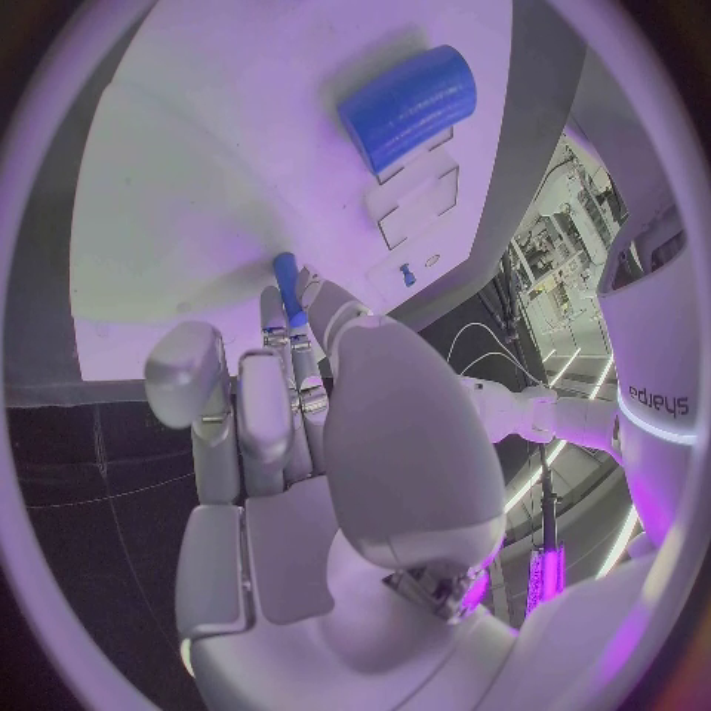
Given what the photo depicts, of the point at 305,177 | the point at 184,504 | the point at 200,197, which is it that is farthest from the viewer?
the point at 184,504

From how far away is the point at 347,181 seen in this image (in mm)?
108

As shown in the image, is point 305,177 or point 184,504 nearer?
point 305,177

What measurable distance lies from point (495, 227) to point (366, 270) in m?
0.245

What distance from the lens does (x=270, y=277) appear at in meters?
0.146

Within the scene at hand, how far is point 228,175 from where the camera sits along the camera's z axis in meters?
0.072

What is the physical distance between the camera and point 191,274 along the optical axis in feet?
0.332

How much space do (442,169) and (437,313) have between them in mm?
537

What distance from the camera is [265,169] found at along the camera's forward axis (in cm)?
8.0

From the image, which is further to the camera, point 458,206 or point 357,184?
point 458,206

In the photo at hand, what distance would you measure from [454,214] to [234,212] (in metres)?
0.203

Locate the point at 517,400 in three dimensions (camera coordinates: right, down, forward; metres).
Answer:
(0.389, 0.085, 0.359)

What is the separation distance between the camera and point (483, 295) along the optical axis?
0.654 m

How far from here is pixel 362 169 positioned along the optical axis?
0.104 metres

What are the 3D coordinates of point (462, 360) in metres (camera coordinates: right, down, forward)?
(0.446, 0.020, 0.708)

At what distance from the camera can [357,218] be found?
0.139m

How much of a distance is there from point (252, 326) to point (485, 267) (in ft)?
1.718

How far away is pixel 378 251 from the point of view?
183 mm

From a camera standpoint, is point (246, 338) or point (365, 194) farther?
point (246, 338)

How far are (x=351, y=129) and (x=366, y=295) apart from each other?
184mm

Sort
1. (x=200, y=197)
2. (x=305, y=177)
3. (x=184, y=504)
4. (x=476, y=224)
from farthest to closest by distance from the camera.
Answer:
(x=184, y=504), (x=476, y=224), (x=305, y=177), (x=200, y=197)

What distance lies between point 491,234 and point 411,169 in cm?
27.3

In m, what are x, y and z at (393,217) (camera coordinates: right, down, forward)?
(0.031, -0.076, 0.124)
